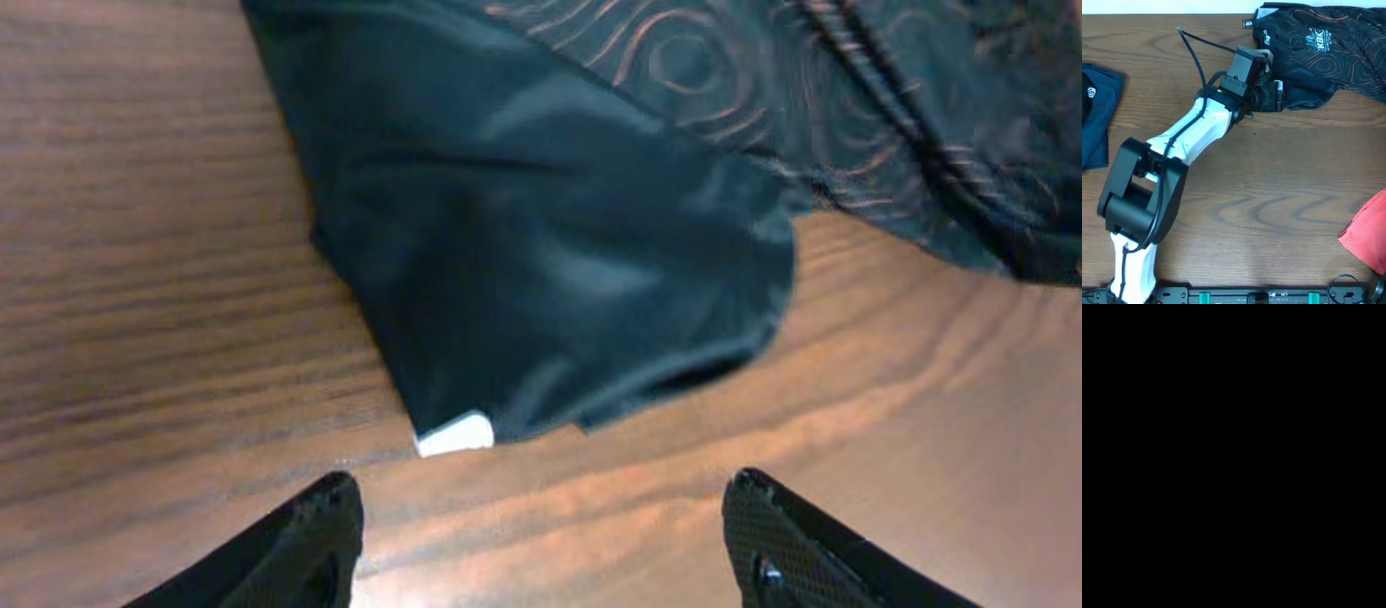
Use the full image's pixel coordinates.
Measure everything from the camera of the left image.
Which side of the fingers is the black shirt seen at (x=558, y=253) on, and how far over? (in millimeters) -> right by 5mm
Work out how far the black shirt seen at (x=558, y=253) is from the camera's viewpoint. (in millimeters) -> ~186mm
